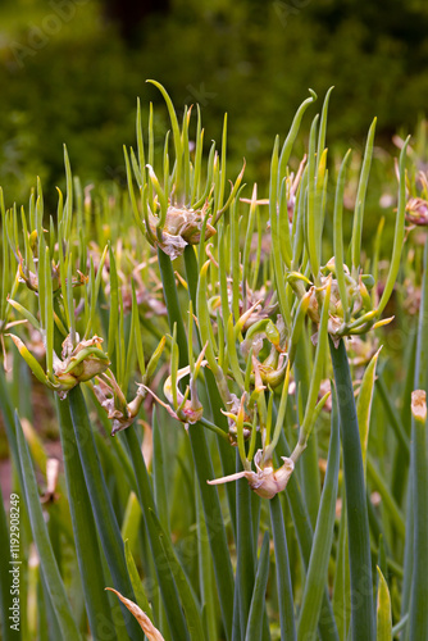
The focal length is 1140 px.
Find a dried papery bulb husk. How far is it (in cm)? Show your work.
Position in the image: (263, 477)
Edge pixels: (206, 481), (292, 472)
Apparent size = sqrt((292 - 206)^2 + (481 - 472)^2) = 86 px
Actual size ≈ 5.2 cm
Depth = focal length * actual size / apparent size = 1140 * 5.2 / 86 = 68.9 cm
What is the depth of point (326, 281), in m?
0.695
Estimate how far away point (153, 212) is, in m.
0.764
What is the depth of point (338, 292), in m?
0.689
